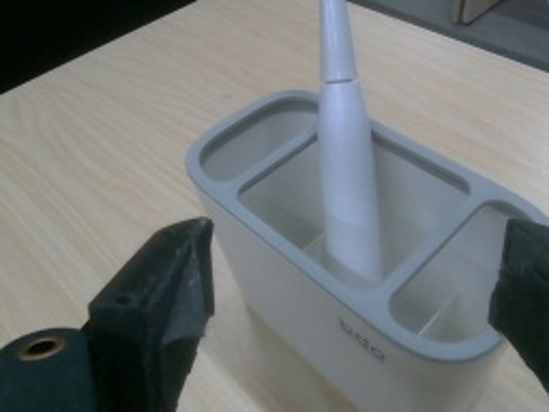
- the grey-rimmed white holder at <331, 314> distance to camera: 16.7 centimeters
- nearer item, the white toothbrush at <346, 164> vs point <161, 406>: point <161, 406>
- distance camera to point <410, 13>: 170.4 centimeters
- farthest of point <131, 226> and point <80, 80>: point <80, 80>
- measured distance point <22, 24> to the grey-rimmed white holder at <331, 314>: 60.2 centimeters
- estimated depth of point <228, 76>: 44.9 centimeters
- camera range to point <22, 24>: 59.9 centimeters
- camera range to point <453, 108>: 38.2 centimeters
